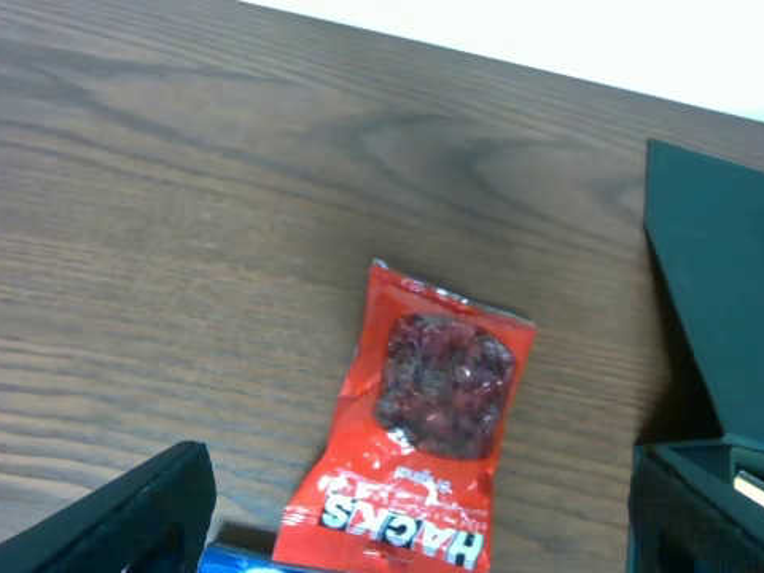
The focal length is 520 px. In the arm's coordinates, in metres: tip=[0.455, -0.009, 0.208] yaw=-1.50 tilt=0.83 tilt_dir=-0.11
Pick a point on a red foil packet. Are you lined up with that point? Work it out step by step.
Red foil packet: pixel (387, 511)
Going straight down, the gripper lands at: (344, 473)
Offset right in the image: about 0.024 m
Offset up in the image: about -0.019 m
Image right, in the arm's axes = (cos(yaw), sin(yaw)) = (cos(-1.50), sin(-1.50)) = (0.071, -0.997)
Image up, in the arm's axes = (-sin(yaw), cos(yaw)) = (0.997, 0.071)
Move = offset right * image right + offset up * image up = 0.024 * (0.071, -0.997) + (-0.019) * (0.997, 0.071) = (-0.017, -0.025) m
Goal = tip + move = (0.455, -0.009) + (-0.017, -0.025) = (0.438, -0.034) m
Distance to move = sqrt((-0.017)^2 + (-0.025)^2) = 0.030 m
Lined up (within 0.02 m)? 0.030 >= 0.02, so no
